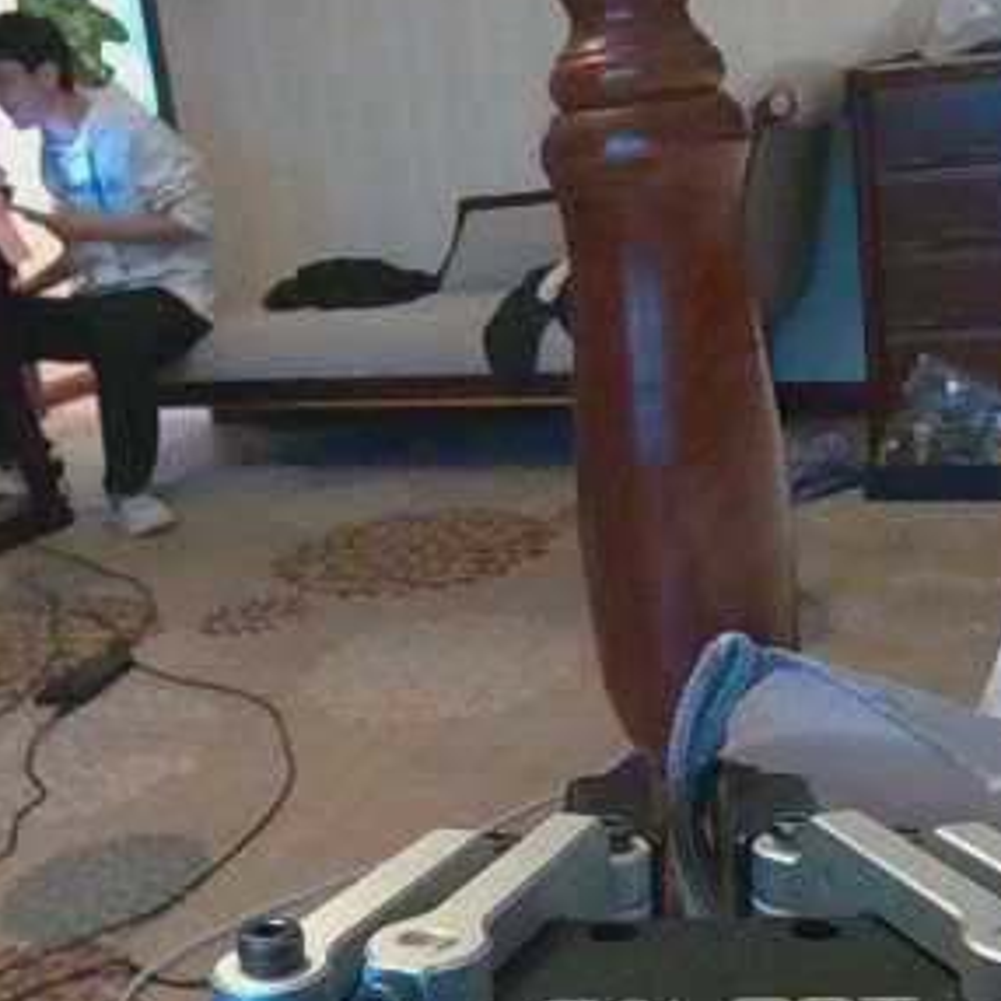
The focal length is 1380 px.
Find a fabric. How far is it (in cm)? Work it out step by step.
Pixel: (127, 166)
Edge pixels: (62, 207), (209, 199)
Size in pixels = √((209 − 62)² + (207 − 199)²) = 147 px
Actual size ≈ 34.3 cm
Depth = focal length × actual size ÷ size in pixels = 1380 × 34.3 ÷ 147 = 322.0 cm
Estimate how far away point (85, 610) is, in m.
2.682
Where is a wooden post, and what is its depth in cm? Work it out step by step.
Pixel: (680, 446)
Edge pixels: (556, 195), (741, 176)
Size in pixels = √((741 − 556)² + (195 − 176)²) = 186 px
Actual size ≈ 7.9 cm
Depth = focal length × actual size ÷ size in pixels = 1380 × 7.9 ÷ 186 = 58.6 cm
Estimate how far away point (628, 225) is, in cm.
57.2
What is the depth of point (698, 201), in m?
0.578
